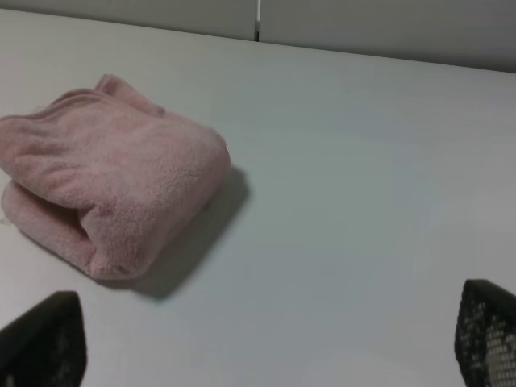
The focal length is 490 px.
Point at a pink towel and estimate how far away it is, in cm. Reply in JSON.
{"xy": [114, 202], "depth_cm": 37.3}
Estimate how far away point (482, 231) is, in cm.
47.5
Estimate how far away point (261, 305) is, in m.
0.406
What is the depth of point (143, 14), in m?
0.740
